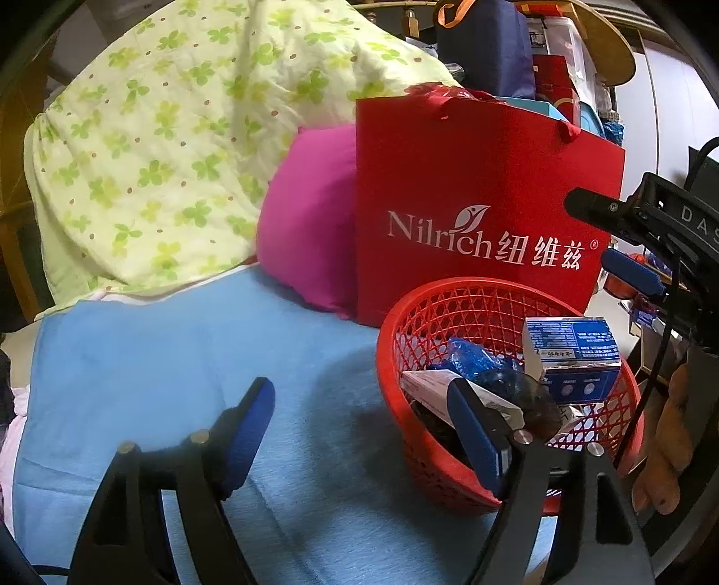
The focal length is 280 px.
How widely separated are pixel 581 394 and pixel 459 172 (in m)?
0.23

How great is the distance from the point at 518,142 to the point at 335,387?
33.6 centimetres

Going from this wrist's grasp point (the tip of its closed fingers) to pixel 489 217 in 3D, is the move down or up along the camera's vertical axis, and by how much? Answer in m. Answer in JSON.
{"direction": "up", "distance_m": 0.128}

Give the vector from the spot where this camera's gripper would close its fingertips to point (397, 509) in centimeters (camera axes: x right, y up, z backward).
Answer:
(3.5, -14.2, -6.5)

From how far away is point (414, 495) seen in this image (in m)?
0.21

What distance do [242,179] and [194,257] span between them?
0.29 m

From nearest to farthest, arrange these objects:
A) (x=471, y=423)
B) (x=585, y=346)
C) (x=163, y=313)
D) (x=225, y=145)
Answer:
(x=471, y=423)
(x=585, y=346)
(x=163, y=313)
(x=225, y=145)

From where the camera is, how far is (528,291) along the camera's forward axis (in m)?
0.26

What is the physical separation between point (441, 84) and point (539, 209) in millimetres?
348

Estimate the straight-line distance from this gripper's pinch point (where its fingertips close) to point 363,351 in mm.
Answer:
253

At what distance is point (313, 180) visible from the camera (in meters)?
0.43

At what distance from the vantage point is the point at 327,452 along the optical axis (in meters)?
0.25

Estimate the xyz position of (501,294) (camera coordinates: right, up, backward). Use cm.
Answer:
(15.2, 1.6, -26.7)

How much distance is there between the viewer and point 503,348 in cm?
28.4

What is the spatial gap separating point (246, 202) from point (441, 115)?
74.1 cm

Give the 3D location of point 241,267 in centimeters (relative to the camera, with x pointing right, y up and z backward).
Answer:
(-33.1, 11.9, -73.0)

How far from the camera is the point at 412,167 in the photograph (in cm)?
25.8

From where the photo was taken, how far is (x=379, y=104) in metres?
0.23

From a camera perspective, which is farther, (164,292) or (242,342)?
(164,292)

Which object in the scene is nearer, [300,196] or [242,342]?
[242,342]

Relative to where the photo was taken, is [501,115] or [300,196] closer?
[501,115]

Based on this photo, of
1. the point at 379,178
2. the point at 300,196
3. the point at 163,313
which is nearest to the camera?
the point at 379,178

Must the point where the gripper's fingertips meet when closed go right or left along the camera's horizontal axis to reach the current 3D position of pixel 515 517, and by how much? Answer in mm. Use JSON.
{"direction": "right", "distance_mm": 36}

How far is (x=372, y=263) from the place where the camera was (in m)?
0.36

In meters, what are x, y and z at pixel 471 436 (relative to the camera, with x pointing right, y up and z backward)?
(0.040, -0.045, -0.084)

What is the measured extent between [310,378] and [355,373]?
5.8 centimetres

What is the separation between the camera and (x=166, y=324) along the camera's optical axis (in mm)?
461
